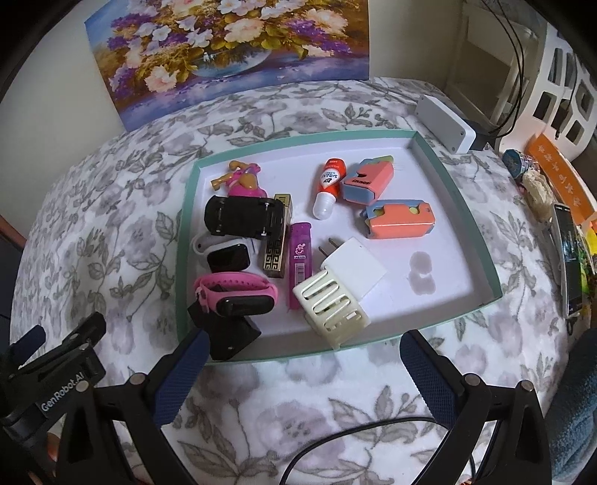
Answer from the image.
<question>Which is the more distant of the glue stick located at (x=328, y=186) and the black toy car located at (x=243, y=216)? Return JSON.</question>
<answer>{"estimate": "glue stick"}</answer>
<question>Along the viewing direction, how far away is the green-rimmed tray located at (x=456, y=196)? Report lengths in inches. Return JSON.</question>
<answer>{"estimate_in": 8.1}</answer>
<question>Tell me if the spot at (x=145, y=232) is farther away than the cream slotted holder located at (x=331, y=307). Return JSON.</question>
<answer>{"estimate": true}</answer>
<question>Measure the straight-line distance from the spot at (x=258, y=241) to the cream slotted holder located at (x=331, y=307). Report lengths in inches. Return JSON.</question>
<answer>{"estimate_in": 4.3}</answer>
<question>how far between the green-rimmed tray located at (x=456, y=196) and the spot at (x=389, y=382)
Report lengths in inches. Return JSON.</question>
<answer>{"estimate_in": 8.0}</answer>
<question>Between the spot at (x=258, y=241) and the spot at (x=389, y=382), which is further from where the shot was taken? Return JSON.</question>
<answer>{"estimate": "spot at (x=258, y=241)"}</answer>
